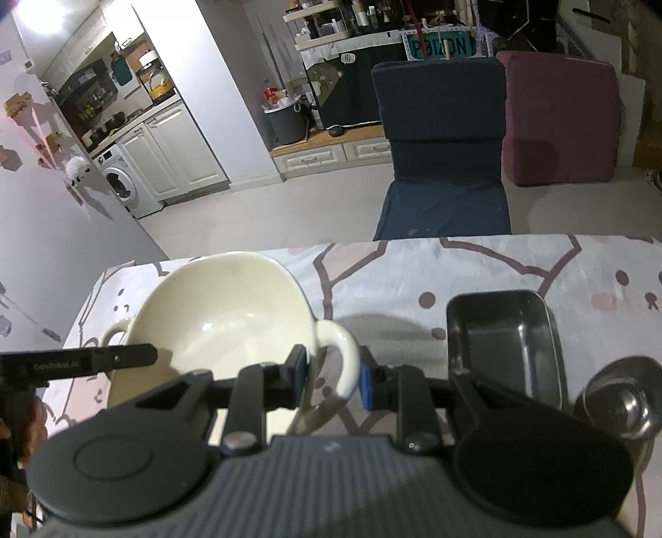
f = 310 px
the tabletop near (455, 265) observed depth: 36.0 cm.
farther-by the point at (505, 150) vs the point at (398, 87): 66.4 cm.
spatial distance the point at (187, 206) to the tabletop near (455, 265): 250.8 cm.
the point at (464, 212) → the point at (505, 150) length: 94.2 cm.
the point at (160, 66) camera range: 153.9 cm.
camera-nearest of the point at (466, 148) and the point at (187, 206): The point at (466, 148).
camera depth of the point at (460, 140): 75.7 cm.
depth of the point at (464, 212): 76.9 cm.
